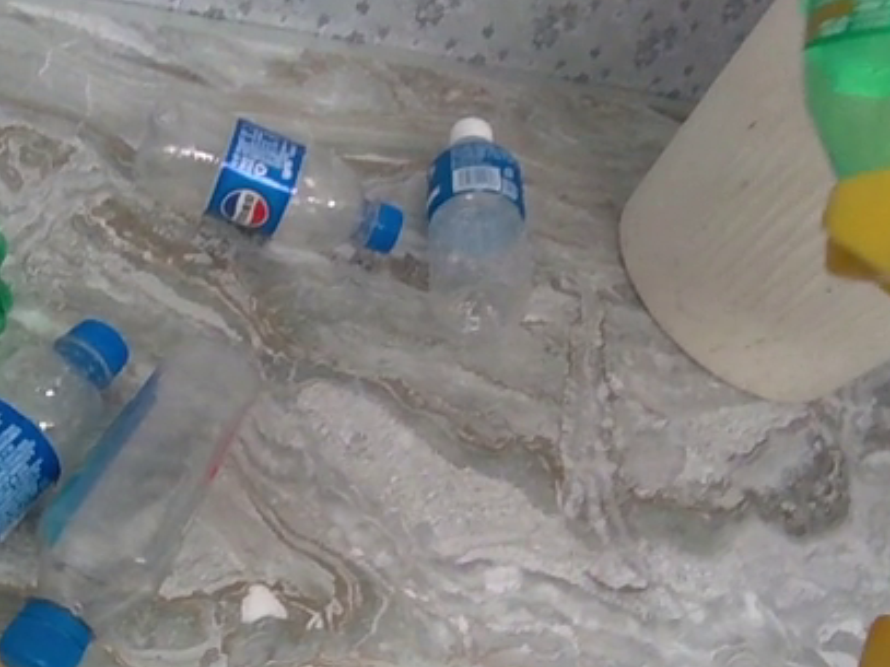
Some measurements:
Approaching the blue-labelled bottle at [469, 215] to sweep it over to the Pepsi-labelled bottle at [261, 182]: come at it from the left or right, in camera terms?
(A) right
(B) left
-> A
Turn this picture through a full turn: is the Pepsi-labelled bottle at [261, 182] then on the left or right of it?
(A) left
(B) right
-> A
